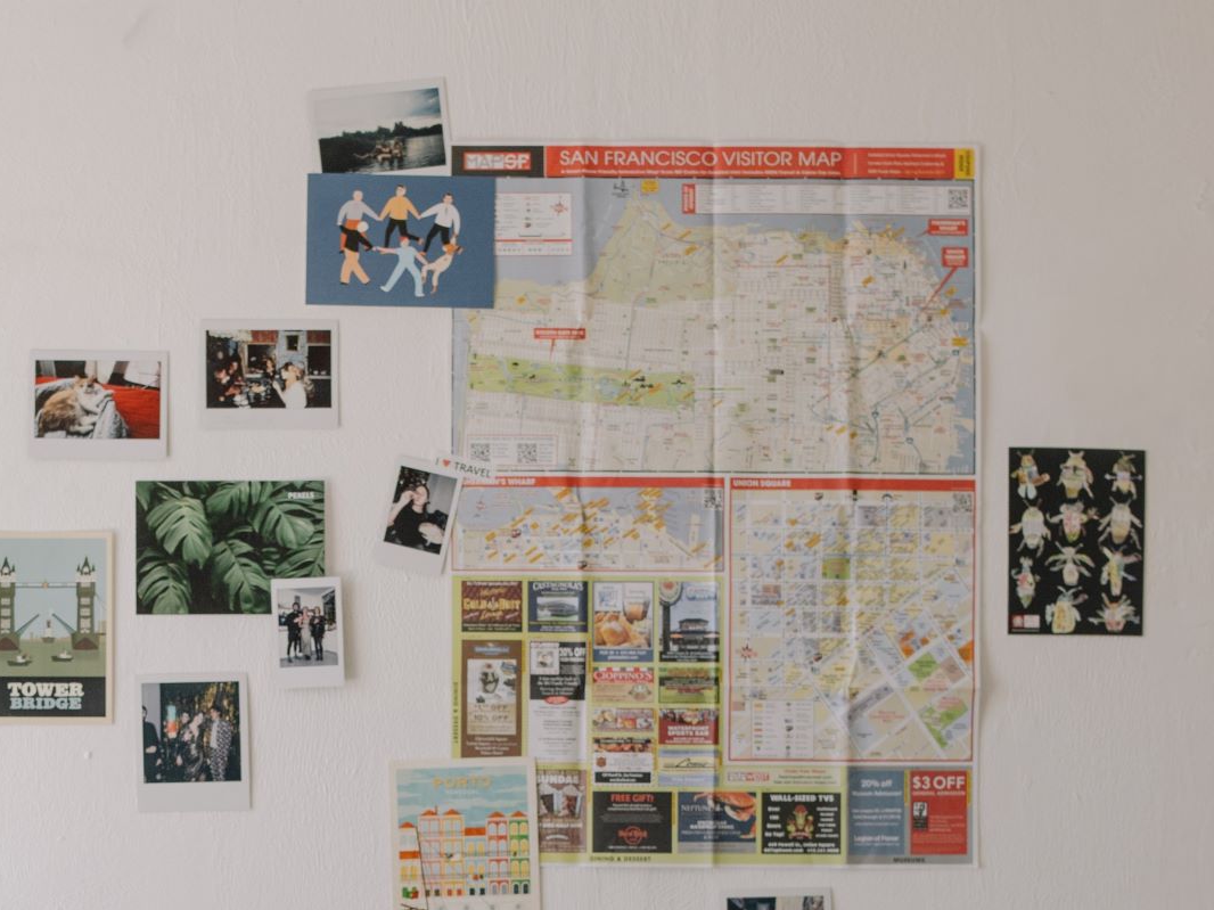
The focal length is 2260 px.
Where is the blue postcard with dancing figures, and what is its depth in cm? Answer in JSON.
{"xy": [401, 240], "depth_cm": 179.2}
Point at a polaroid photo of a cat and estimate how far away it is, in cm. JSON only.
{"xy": [98, 404], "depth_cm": 178.3}
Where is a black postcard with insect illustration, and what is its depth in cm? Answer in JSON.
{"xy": [1076, 541], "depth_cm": 180.1}
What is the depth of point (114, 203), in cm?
179.1
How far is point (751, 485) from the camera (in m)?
1.798
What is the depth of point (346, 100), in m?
1.797
